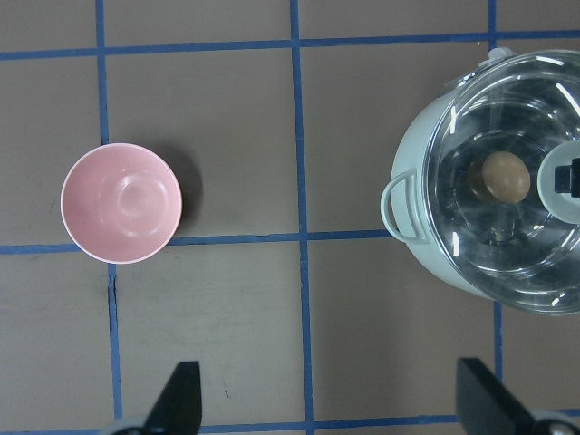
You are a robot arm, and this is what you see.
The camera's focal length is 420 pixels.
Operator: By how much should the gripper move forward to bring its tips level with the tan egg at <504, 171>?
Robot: 11.4 inches.
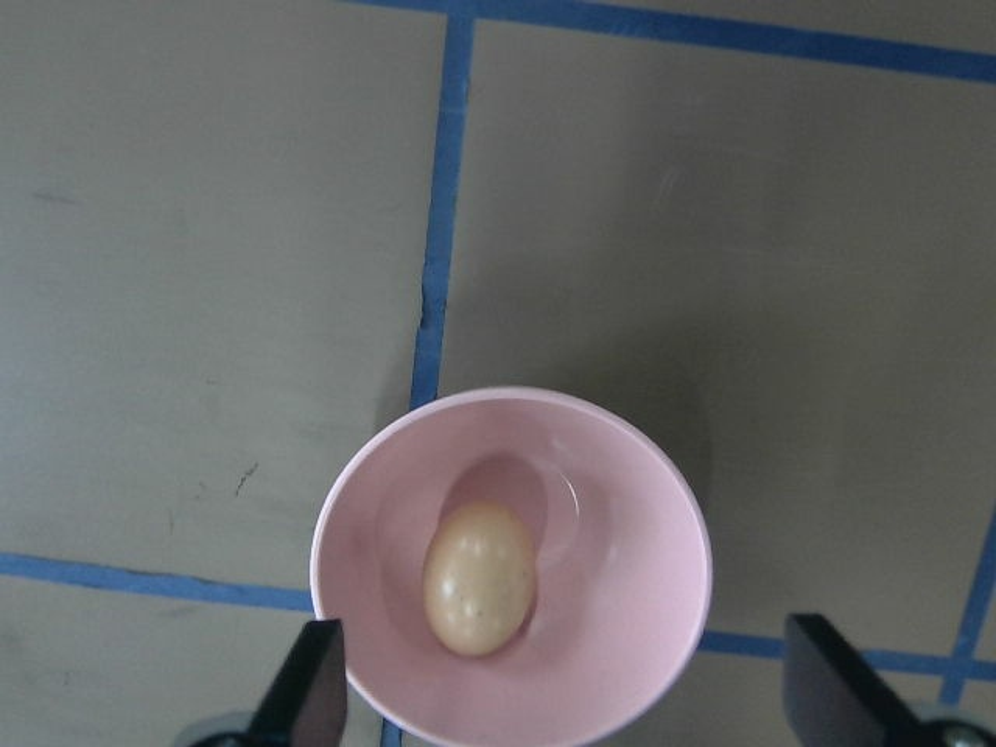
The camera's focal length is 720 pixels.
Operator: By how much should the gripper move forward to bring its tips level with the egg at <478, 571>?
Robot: 4.3 inches.
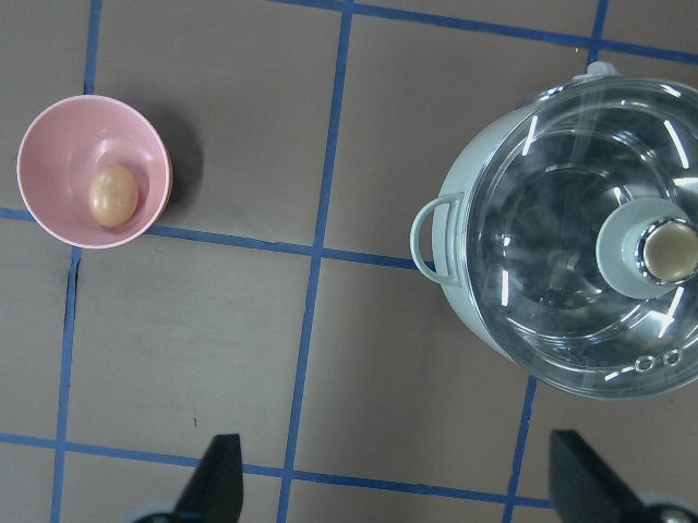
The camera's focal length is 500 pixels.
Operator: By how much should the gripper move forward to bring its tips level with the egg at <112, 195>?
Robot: 12.8 inches.
